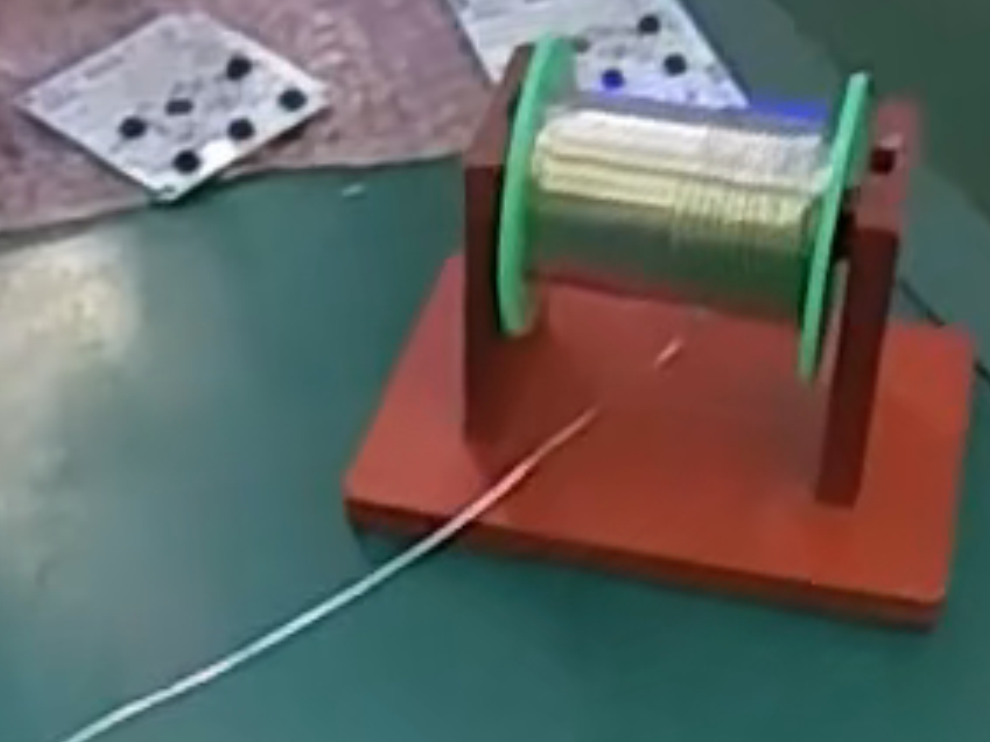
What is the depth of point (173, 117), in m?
0.604
